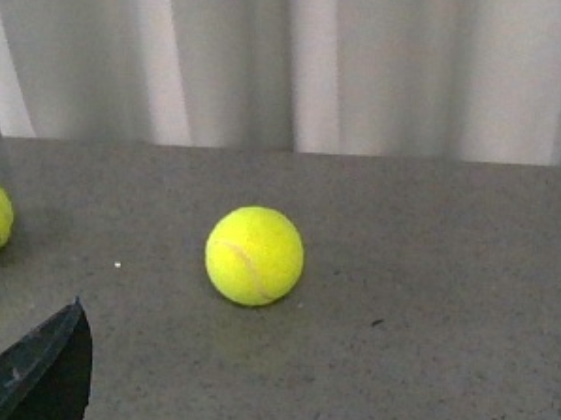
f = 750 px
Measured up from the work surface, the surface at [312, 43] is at 11.7 centimetres.
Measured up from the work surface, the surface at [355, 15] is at 14.5 centimetres.
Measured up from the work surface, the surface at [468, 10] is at 14.5 centimetres.
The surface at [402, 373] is 0.0 centimetres above the work surface.
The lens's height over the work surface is 34.8 centimetres.
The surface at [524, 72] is 9.6 centimetres above the work surface.
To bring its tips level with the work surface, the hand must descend 27.9 centimetres.
